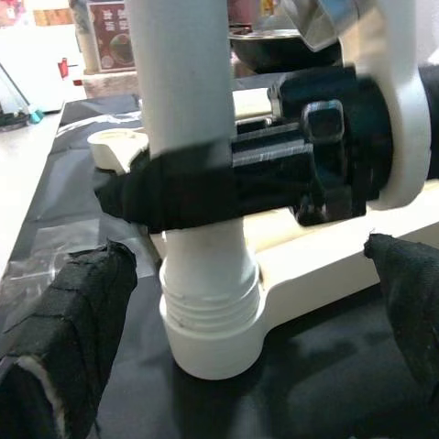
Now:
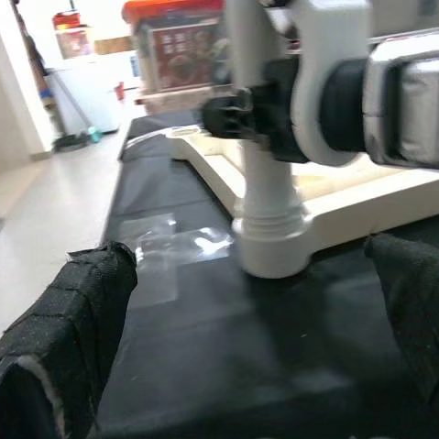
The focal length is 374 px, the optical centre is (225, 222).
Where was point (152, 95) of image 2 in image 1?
[92, 76]
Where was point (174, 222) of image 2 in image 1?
[98, 230]
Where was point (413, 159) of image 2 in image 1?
moved
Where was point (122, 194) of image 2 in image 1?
[43, 194]
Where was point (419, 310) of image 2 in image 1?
on the gripper
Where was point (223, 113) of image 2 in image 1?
moved
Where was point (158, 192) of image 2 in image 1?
[84, 192]
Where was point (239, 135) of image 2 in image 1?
moved
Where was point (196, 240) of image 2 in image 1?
hidden
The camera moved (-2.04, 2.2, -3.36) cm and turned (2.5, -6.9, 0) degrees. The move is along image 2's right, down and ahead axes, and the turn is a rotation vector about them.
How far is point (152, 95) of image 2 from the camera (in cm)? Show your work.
Same point in image 1: (92, 76)
Lens distortion: small
Corrected for the turn = (92, 76) rotated by (-2.5, 6.9, 0) degrees = (143, 99)
Disparity in x = 143 - 152 = -9 px, too small to triangulate
Depth by eye ≈ 116.5 cm
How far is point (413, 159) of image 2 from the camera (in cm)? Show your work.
Same point in image 1: it moved, so can't triangulate
Depth by eye ≈ 14.3 cm
